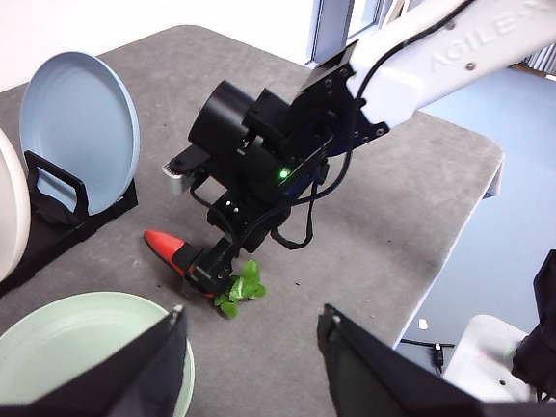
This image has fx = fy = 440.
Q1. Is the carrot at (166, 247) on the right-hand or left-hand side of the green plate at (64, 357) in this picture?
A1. right

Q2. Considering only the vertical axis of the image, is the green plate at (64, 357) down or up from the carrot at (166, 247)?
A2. down

